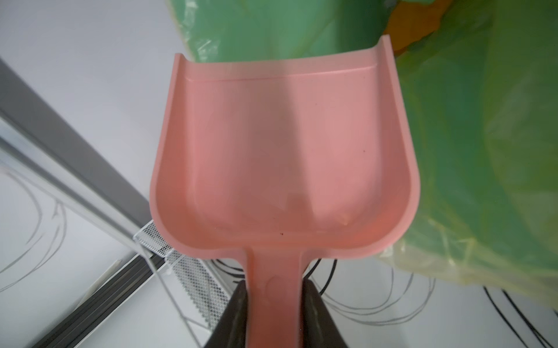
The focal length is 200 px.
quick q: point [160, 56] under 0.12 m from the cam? No
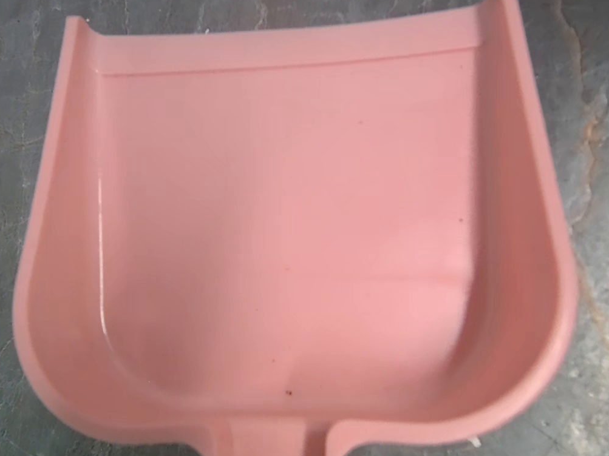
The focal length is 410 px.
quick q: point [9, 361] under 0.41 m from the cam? Yes
